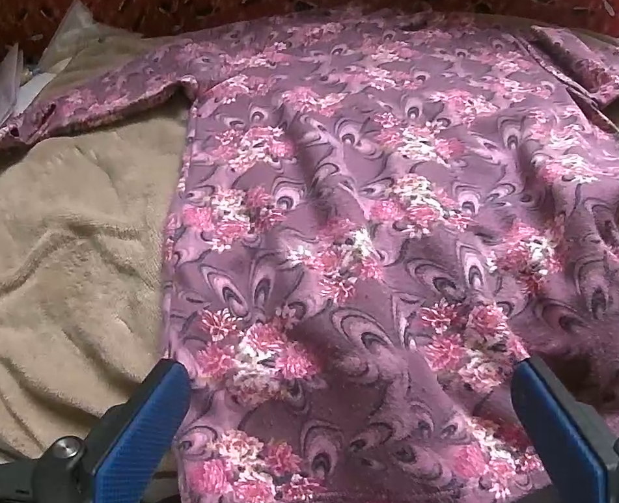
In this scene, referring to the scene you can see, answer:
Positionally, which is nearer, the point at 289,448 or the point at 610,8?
the point at 289,448

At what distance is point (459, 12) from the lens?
0.490 m

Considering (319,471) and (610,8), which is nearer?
(319,471)

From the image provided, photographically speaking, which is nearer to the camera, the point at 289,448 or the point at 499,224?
the point at 289,448

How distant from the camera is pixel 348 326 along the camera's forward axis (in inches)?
8.34

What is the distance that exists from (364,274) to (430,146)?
13.6 centimetres

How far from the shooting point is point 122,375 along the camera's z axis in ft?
0.743

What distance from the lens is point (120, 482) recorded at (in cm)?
6.9

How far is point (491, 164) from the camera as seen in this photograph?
0.285m

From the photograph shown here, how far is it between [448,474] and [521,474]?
4.8 centimetres

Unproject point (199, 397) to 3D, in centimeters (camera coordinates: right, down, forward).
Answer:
(-6.3, 8.2, 20.9)

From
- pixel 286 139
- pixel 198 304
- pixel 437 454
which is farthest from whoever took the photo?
pixel 286 139

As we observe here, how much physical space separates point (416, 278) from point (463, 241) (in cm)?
4.1

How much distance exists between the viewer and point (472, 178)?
10.95 inches

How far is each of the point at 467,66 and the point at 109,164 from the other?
1.257 ft

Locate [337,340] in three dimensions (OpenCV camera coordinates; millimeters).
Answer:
(14, 48, 210)

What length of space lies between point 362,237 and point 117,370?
0.180m

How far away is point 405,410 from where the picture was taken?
0.616ft

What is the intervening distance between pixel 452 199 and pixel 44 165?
1.283ft

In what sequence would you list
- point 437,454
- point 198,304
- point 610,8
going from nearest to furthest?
point 437,454 < point 198,304 < point 610,8

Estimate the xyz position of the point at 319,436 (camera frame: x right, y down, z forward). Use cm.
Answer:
(0.4, 10.0, 19.9)

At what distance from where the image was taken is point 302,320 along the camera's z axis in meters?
0.222

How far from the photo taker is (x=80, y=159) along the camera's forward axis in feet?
1.124
